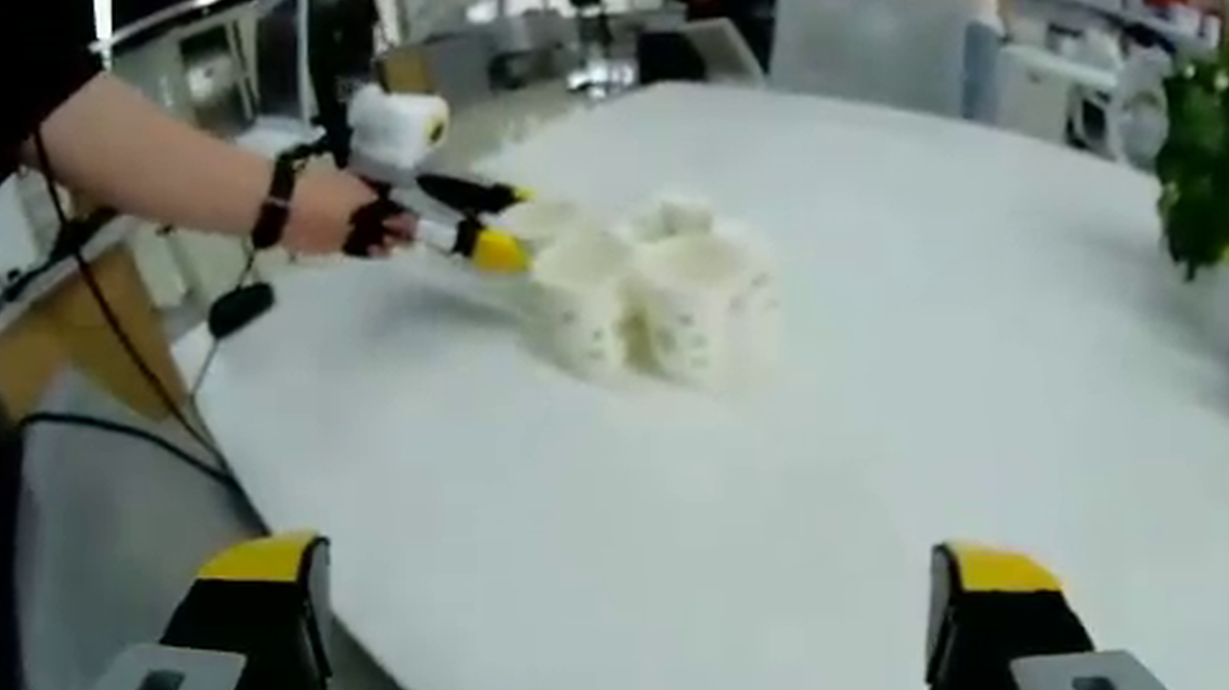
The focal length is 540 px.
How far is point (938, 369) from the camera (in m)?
0.359
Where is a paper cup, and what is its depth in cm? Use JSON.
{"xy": [577, 300], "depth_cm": 35.7}
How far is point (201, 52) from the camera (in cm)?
379.2
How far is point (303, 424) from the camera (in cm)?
37.8
